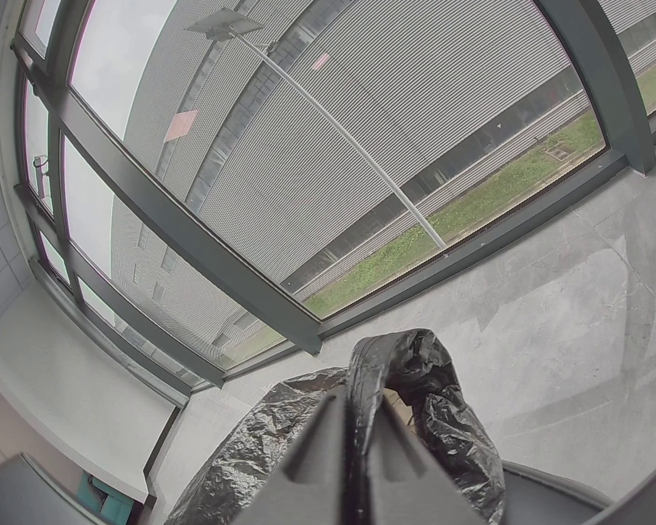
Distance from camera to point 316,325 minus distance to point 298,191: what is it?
approximately 36.6 cm

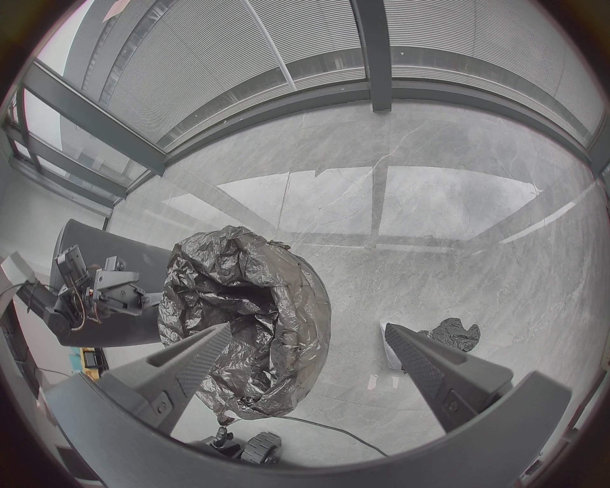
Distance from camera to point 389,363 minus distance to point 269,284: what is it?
approximately 11.8 cm

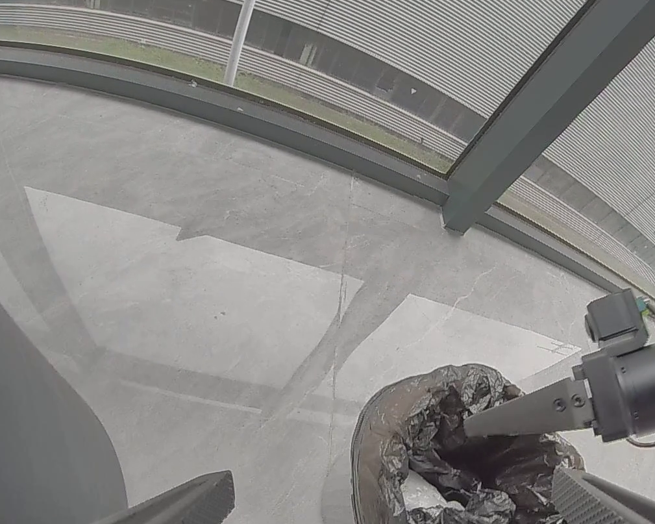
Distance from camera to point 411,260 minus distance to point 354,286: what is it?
approximately 10.0 cm

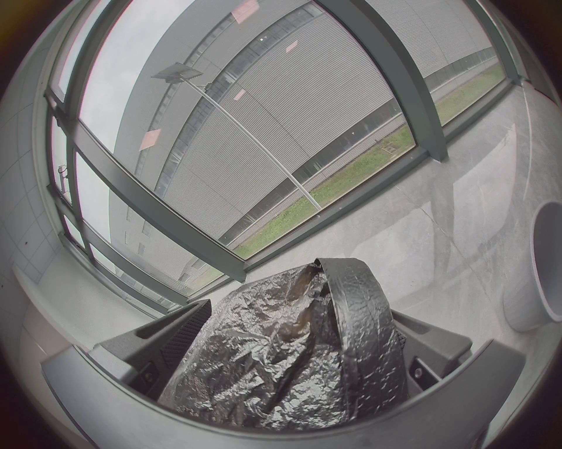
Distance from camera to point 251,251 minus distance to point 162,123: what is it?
approximately 50.8 cm

